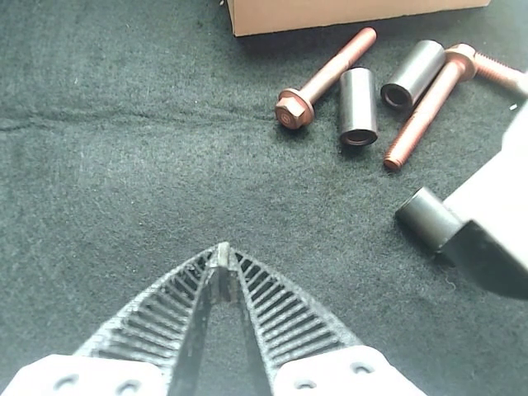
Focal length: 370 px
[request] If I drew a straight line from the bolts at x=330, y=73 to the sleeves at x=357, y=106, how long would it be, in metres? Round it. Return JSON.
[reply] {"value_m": 0.02}
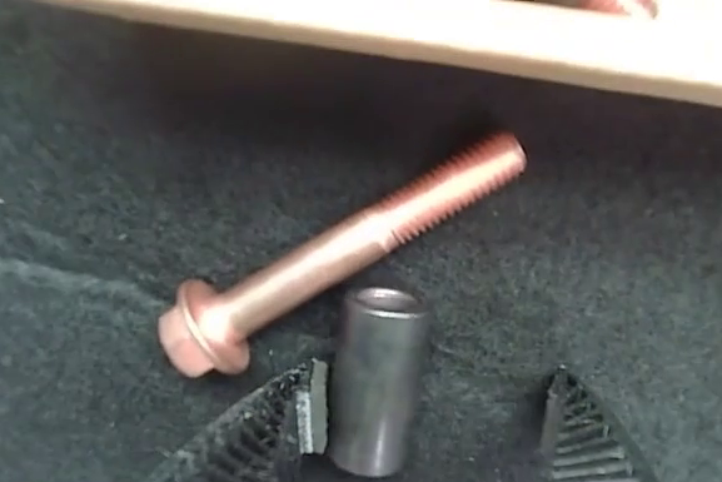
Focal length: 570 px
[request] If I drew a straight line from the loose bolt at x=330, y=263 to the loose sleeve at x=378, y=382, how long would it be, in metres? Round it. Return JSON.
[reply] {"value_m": 0.03}
